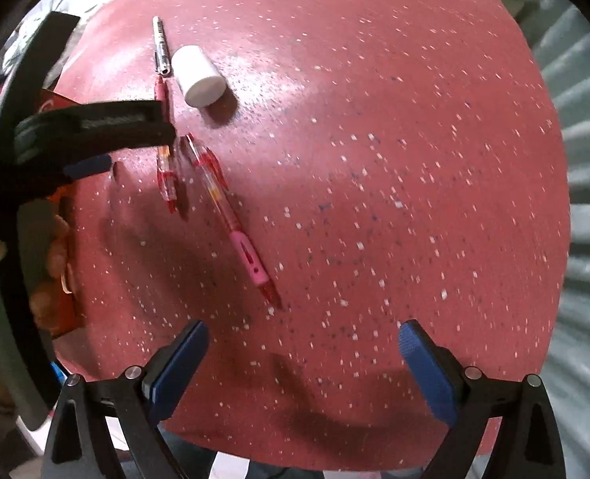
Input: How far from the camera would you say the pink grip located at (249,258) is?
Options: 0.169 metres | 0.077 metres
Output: 0.169 metres
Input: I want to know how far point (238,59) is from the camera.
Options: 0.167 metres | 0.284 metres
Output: 0.167 metres
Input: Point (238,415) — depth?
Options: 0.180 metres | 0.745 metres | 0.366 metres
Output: 0.180 metres
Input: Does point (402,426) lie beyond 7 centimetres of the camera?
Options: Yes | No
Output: Yes
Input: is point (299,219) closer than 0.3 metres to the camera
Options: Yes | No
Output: Yes
